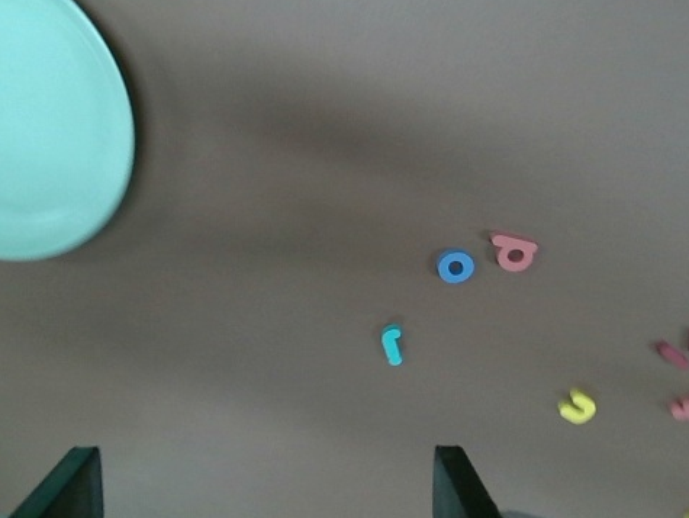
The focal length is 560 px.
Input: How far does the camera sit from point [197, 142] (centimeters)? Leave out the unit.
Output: 36.9
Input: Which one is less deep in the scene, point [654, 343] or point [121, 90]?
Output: point [121, 90]
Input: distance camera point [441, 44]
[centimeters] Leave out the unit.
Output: 34.6
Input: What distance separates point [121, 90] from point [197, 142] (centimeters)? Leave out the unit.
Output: 6.0
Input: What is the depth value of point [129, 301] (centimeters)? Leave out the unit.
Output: 42.1
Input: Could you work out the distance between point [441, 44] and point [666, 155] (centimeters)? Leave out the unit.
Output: 16.6
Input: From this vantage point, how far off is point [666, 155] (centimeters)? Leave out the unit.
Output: 37.8
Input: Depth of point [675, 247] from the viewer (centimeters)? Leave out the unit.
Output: 40.6
